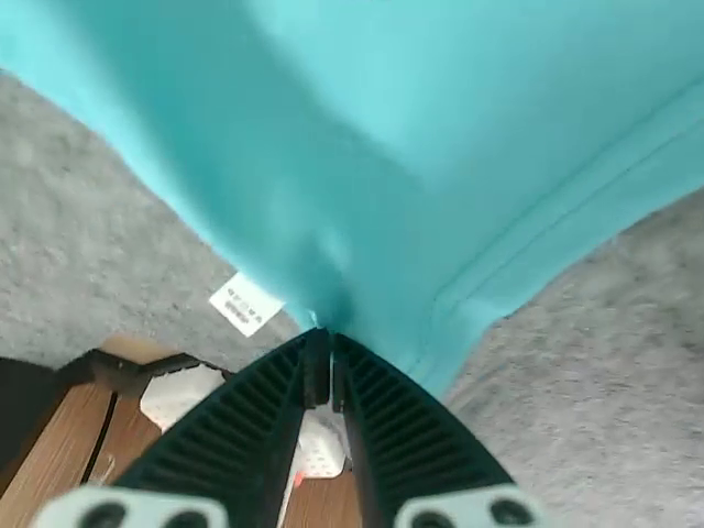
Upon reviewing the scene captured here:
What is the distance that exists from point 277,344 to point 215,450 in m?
0.108

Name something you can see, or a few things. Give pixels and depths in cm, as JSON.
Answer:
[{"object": "white care label", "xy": [244, 305], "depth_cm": 18.1}, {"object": "teal shirt", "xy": [419, 132], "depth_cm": 10.7}]

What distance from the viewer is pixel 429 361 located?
15.9 centimetres

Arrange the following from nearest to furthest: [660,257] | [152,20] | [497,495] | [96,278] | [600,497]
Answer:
[497,495] < [152,20] < [660,257] < [96,278] < [600,497]

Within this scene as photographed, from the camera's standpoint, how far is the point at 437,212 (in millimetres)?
122

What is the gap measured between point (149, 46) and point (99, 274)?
11.2cm

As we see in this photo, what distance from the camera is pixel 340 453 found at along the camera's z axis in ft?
0.865

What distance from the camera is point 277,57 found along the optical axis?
0.331 feet

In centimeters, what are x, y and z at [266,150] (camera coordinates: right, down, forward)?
(-2.3, -2.7, 11.8)

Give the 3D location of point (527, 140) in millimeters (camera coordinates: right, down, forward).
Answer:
(35, -27, 106)

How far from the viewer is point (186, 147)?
0.122 m

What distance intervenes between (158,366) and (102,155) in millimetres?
146

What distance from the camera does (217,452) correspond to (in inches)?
3.47

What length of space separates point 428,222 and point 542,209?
27mm

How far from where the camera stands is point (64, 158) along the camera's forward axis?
14.4 centimetres

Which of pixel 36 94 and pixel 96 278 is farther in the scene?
pixel 96 278

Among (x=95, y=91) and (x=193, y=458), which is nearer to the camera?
(x=193, y=458)

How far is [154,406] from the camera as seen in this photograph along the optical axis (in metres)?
0.248
